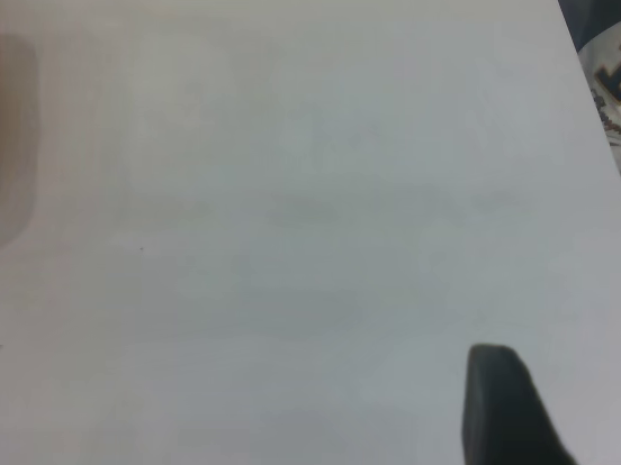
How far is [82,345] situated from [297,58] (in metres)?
0.284

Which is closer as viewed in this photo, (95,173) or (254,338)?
(254,338)

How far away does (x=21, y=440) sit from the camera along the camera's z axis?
40.1 centimetres

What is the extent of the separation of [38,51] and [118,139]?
4.43 inches

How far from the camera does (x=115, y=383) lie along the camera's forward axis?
42.0 centimetres

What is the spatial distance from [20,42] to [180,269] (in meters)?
0.247

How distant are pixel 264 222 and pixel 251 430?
0.474 feet

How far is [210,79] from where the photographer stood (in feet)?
1.792

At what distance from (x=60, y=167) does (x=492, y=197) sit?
0.315 m

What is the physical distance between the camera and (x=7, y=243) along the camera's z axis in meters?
0.463

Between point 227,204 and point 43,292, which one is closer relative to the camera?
point 43,292

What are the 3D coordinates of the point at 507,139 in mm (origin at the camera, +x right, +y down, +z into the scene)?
(154, -73, 535)

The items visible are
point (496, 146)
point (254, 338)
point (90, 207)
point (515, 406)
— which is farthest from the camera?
point (496, 146)

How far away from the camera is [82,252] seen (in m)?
0.462

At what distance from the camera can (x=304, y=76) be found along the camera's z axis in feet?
1.818

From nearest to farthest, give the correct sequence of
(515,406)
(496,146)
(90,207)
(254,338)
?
1. (515,406)
2. (254,338)
3. (90,207)
4. (496,146)

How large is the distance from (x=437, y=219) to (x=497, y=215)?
46 millimetres

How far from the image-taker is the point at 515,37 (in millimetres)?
592

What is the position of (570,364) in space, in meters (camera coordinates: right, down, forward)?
(0.169, 0.086, 0.446)

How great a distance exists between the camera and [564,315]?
46.3 cm

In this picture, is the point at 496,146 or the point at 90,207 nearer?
the point at 90,207

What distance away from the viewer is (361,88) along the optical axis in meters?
0.552

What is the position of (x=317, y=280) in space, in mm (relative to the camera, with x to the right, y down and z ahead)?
(5, 32, 463)
